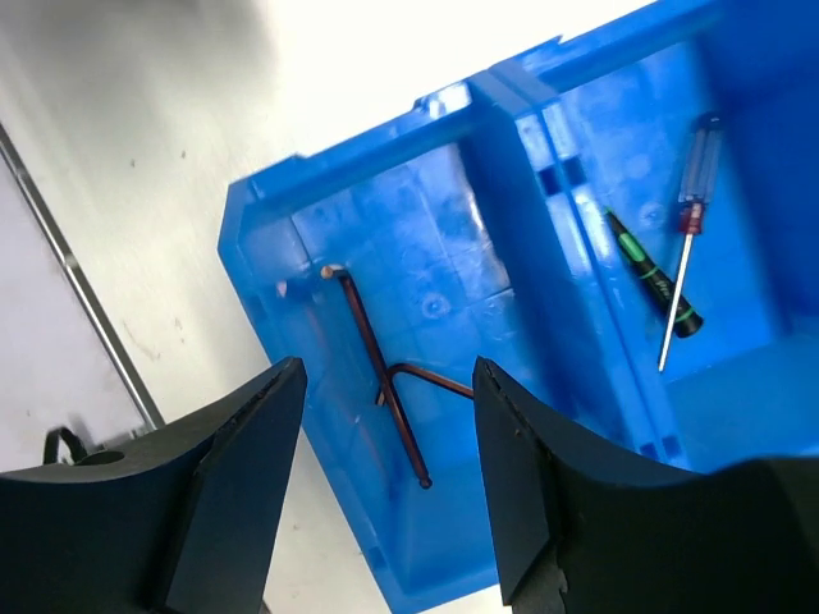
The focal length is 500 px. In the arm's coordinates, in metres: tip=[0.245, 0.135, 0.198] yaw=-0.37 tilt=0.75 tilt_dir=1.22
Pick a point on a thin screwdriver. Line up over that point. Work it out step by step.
Thin screwdriver: pixel (704, 156)
Spot straight below the gripper: (405, 300)
Offset right in the picture: about 0.183 m
Offset up in the picture: about 0.092 m
Picture right, in the arm's axes = (cos(yaw), sin(yaw)) = (cos(-0.37), sin(-0.37)) = (0.932, -0.362)
Picture up, in the arm's axes = (-sin(yaw), cos(yaw)) = (0.362, 0.932)
Move = offset right * picture right + offset up * picture up = 0.183 * (0.932, -0.362) + 0.092 * (0.362, 0.932) = (0.204, 0.019) m
Target = tip + move = (0.245, 0.135) + (0.204, 0.019) = (0.449, 0.154) m
Length of the move = sqrt(0.204^2 + 0.019^2) = 0.205 m
Lined up to begin with (within 0.02 m)? 0.205 >= 0.02, so no
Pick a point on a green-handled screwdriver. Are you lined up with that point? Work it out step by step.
Green-handled screwdriver: pixel (649, 274)
Spot straight below the gripper: (405, 300)
Offset right in the picture: about 0.153 m
Offset up in the picture: about 0.020 m
Picture right, in the arm's axes = (cos(yaw), sin(yaw)) = (cos(-0.37), sin(-0.37)) = (0.932, -0.362)
Picture up, in the arm's axes = (-sin(yaw), cos(yaw)) = (0.362, 0.932)
Move = offset right * picture right + offset up * picture up = 0.153 * (0.932, -0.362) + 0.020 * (0.362, 0.932) = (0.150, -0.037) m
Target = tip + move = (0.245, 0.135) + (0.150, -0.037) = (0.395, 0.098) m
Length of the move = sqrt(0.150^2 + (-0.037)^2) = 0.154 m
Lined up (within 0.02 m)? 0.154 >= 0.02, so no
